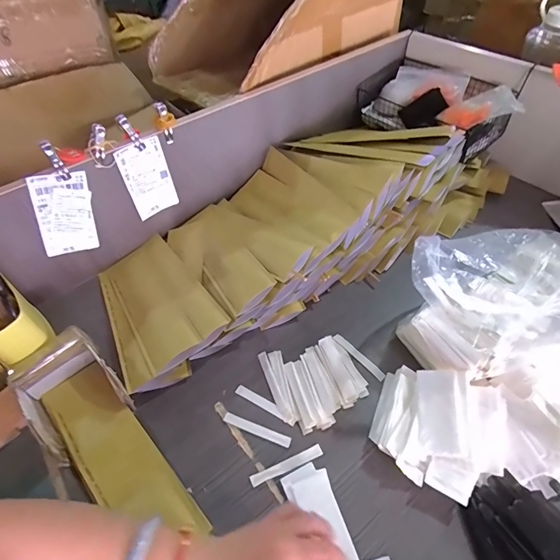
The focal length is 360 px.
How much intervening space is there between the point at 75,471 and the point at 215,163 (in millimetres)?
505

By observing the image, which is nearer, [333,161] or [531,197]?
[333,161]

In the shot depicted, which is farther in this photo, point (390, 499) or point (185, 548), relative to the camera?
point (390, 499)

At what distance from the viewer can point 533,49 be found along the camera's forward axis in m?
0.71

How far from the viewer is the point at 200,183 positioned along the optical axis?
2.174 ft

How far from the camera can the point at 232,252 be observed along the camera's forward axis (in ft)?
1.98

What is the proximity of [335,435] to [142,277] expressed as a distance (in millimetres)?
405

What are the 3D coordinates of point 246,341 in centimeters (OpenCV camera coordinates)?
(-5.2, 9.4, 55.6)

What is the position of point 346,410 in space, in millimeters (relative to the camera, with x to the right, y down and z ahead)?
(88, 173, 481)

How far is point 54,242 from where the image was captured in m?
0.57

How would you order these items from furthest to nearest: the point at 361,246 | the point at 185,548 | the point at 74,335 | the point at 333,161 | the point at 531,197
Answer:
the point at 531,197
the point at 333,161
the point at 361,246
the point at 74,335
the point at 185,548

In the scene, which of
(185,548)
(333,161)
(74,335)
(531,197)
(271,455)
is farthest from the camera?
(531,197)

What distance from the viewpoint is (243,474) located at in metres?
0.44

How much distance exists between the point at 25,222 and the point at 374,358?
53.7 cm

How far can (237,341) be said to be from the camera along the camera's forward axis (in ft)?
1.81

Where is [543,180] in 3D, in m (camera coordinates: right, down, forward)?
(0.531, -0.200, 0.733)

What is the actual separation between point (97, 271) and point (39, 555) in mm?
462

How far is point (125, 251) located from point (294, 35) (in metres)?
0.50

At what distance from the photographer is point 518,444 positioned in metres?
0.42

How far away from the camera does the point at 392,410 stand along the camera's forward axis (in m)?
0.44

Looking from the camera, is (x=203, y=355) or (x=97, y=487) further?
(x=203, y=355)

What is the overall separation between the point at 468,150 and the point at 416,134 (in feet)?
0.39

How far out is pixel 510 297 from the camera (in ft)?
1.40
